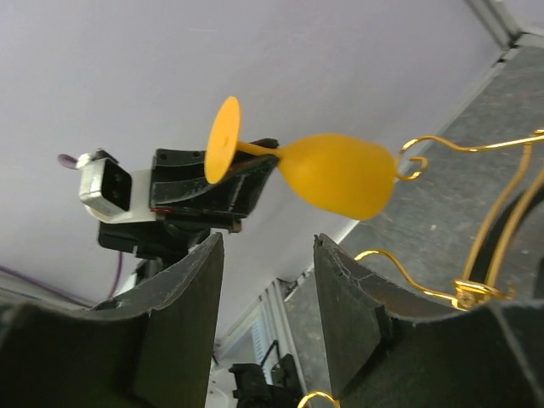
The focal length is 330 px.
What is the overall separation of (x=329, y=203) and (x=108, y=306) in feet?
0.893

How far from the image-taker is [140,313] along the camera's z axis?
0.205 feet

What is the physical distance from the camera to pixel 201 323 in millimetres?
99

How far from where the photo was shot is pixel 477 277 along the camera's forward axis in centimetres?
19.2

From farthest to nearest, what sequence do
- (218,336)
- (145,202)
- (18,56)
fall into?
1. (218,336)
2. (18,56)
3. (145,202)

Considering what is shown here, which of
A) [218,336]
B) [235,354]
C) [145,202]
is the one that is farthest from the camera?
[218,336]

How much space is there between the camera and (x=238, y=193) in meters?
0.328

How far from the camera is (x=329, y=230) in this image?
83.1 cm

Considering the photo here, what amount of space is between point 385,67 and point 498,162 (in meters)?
0.270

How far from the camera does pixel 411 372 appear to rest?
5.5 centimetres

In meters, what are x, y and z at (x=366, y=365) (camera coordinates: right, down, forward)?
(0.020, 0.034, 0.069)

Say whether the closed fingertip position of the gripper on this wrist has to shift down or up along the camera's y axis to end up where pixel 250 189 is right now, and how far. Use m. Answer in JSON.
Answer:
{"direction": "up", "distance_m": 0.033}

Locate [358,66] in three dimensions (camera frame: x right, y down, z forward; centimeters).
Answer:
(16.5, -26.3, 62.8)

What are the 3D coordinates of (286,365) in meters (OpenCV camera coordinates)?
(0.032, 0.336, 0.690)

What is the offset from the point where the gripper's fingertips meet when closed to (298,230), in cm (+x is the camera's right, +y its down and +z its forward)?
(6.8, 4.6, 66.5)

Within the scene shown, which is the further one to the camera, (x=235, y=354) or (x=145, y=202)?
(x=235, y=354)

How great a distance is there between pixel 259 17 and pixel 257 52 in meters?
0.055

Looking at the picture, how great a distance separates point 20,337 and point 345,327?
0.237ft

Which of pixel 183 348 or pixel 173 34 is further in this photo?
pixel 173 34

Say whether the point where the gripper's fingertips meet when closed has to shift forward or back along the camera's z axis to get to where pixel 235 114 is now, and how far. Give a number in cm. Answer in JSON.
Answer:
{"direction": "forward", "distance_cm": 11.3}

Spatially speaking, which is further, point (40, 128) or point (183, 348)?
point (40, 128)

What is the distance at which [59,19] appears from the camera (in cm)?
50.5

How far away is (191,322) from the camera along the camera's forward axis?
0.287 ft

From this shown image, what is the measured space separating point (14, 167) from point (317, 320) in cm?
65.6

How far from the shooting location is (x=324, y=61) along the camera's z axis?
0.613 m

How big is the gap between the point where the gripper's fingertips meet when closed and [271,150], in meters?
0.165

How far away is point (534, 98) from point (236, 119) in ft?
1.721
